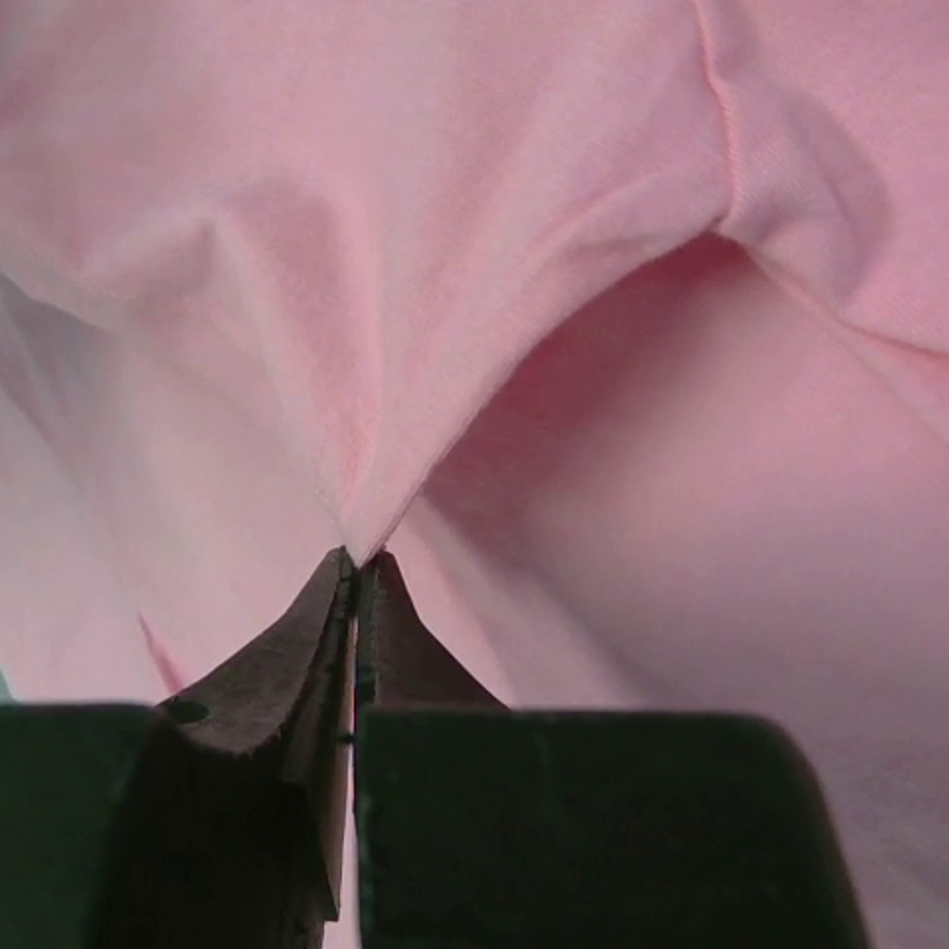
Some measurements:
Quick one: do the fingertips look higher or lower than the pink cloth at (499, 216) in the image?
lower

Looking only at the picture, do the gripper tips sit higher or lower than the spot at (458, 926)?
higher

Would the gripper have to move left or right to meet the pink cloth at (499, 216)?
right

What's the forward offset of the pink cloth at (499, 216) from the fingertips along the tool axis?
30 millimeters

